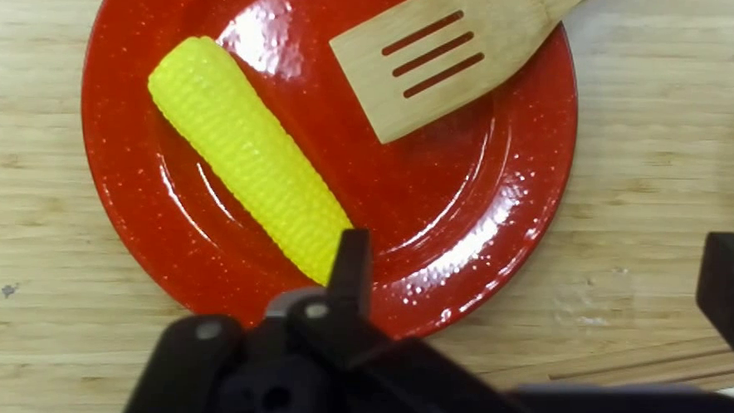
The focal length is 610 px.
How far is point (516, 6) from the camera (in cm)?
30.4
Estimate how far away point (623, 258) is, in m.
0.350
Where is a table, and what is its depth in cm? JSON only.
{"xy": [643, 207], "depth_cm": 34.8}
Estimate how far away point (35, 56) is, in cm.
32.3
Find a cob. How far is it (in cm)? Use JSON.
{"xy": [253, 159], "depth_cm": 29.4}
